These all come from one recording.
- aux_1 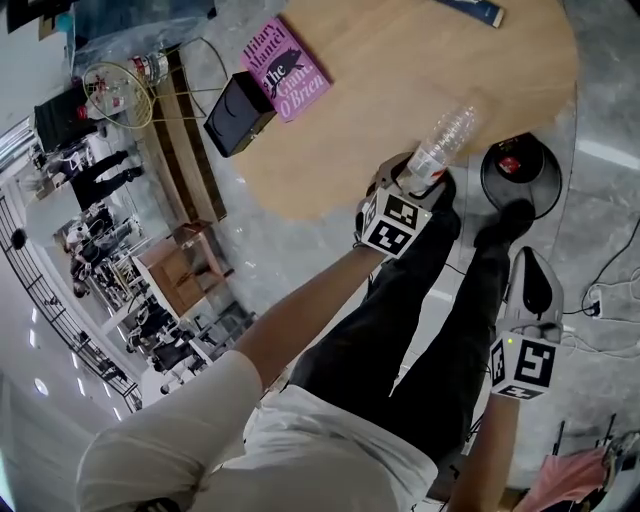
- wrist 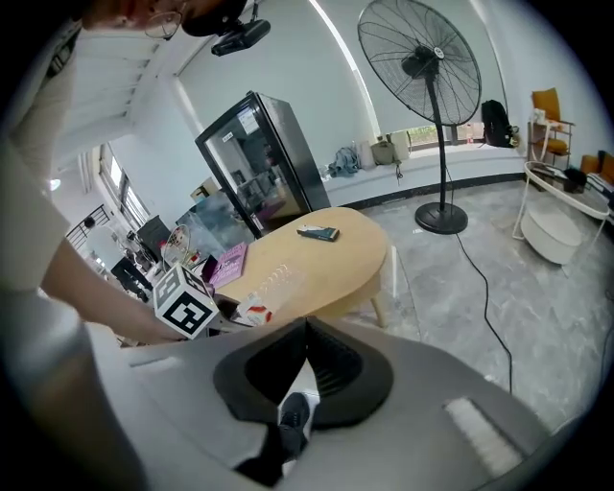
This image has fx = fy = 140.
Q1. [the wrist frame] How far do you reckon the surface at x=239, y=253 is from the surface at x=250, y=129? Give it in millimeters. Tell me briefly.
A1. Best guess: 546 mm.

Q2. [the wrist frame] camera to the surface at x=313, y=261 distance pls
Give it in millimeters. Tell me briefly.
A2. It's 427 mm away.

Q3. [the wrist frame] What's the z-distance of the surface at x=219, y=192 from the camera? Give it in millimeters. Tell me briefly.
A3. The surface at x=219, y=192 sits about 1496 mm away.

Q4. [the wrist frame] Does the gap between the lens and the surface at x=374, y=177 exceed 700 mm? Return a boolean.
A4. True

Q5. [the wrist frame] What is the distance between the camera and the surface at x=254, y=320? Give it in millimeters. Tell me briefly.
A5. About 253 mm from the camera.

